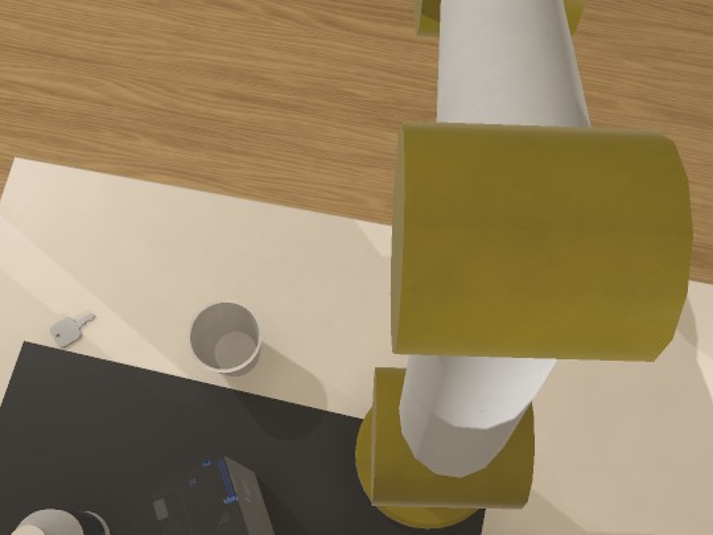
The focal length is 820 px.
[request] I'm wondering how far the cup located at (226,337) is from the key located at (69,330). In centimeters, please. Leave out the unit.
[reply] 15.5
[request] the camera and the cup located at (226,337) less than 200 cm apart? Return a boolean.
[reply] true
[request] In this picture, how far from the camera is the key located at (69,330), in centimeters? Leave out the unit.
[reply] 81.7
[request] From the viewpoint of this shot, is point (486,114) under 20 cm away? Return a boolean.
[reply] false
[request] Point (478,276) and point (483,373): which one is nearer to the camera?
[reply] point (478,276)
